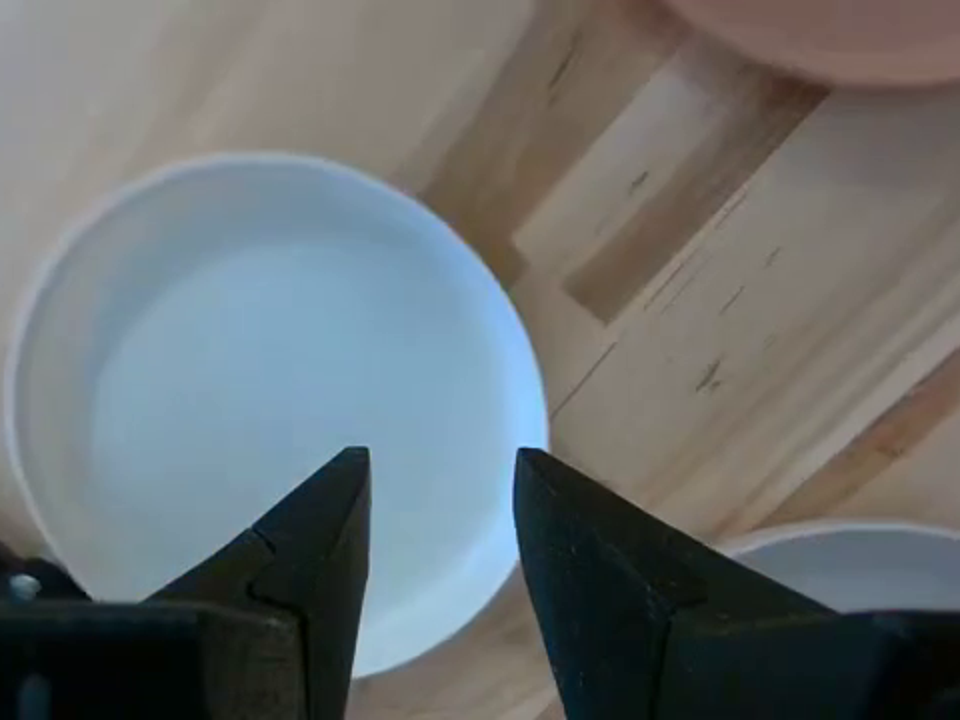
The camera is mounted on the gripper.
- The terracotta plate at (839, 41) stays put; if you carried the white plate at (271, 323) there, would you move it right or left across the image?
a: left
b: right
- b
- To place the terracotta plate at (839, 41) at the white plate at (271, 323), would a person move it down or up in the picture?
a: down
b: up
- a
